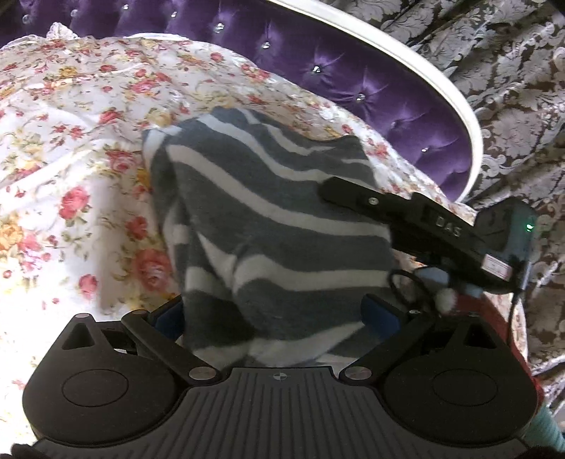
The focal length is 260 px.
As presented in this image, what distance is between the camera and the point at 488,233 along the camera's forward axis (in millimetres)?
175

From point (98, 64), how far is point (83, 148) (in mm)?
178

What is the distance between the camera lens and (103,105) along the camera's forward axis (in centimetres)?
18.7

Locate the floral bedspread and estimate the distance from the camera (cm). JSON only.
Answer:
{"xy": [71, 148], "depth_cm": 14.8}

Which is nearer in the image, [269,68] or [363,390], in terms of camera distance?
[363,390]

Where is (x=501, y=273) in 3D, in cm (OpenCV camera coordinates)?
(15.0, 2.5, 13.0)

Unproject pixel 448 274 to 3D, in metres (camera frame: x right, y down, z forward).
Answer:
(0.119, 0.027, 0.158)

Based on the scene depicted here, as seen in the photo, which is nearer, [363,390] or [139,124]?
[363,390]

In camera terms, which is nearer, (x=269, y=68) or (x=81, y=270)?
(x=81, y=270)

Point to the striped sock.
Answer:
(279, 226)

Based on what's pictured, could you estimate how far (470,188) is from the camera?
0.562 m

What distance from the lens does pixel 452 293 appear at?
157 mm

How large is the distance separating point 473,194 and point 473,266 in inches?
25.55

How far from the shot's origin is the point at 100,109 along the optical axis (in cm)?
18.2

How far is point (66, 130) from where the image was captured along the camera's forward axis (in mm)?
154

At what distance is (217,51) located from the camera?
34.2 cm

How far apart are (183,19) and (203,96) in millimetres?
237

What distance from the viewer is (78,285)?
114mm

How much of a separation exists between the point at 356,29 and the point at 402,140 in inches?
9.29
